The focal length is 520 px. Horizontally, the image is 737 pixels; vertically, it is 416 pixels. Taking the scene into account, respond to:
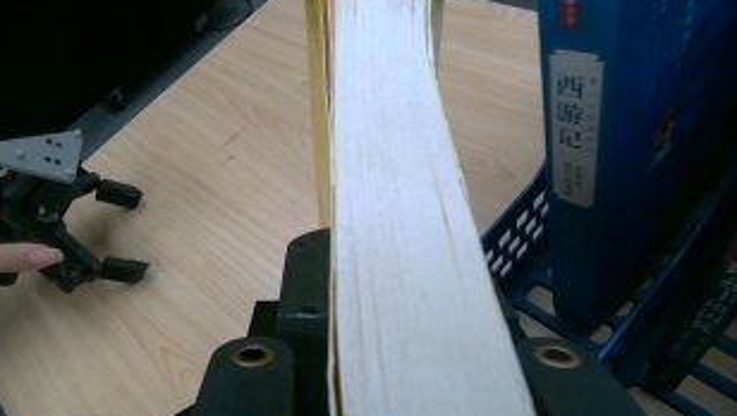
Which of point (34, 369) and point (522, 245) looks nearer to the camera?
point (522, 245)

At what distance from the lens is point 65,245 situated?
405 mm

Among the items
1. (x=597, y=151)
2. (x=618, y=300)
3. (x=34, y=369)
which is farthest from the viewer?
(x=34, y=369)

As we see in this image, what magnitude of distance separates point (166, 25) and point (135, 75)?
19.0cm

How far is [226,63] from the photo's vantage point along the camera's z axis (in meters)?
0.62

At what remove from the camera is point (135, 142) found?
1.880ft

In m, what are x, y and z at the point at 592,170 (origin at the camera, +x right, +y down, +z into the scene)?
(0.095, -0.015, 0.230)

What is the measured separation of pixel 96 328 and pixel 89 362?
3.1cm

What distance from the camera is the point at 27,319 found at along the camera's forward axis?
18.00 inches

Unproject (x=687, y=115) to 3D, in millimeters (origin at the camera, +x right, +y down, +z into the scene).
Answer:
(152, -43, 262)

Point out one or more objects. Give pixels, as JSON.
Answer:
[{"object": "yellow book", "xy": [396, 192]}]

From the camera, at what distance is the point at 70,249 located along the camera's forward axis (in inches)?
15.99

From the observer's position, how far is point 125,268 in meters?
0.43

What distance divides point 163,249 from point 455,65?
1.082ft

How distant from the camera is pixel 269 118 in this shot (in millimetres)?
540

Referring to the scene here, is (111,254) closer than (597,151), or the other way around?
(597,151)

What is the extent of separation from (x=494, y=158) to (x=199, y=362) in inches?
11.39

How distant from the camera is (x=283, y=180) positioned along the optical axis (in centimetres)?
48.4
